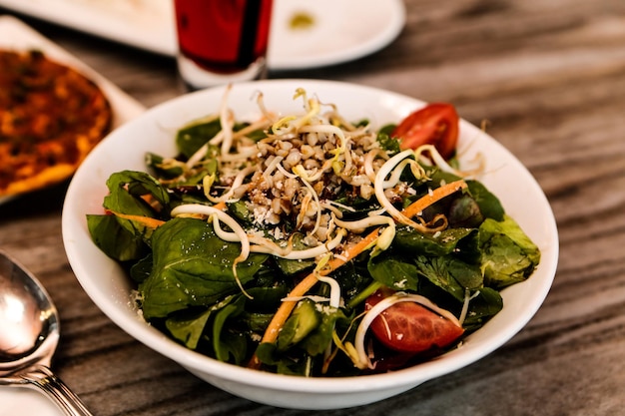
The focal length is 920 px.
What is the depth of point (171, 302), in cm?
36.2
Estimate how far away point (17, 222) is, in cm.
47.7
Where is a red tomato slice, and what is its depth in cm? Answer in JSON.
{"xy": [410, 326], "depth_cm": 36.4}
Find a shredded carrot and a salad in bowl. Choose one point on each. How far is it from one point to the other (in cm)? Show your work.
Shredded carrot: pixel (343, 259), depth ≈ 37.0 cm
Salad in bowl: pixel (315, 235), depth ≈ 38.1 cm
Difference in the image plane ≈ 1.5 cm
Depth difference = 38.1 - 37.0 = 1.1 cm
Total distance = √(difference in the image plane² + depth difference²) = √(1.5² + 1.1²) = 1.9 cm
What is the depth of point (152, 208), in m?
0.418
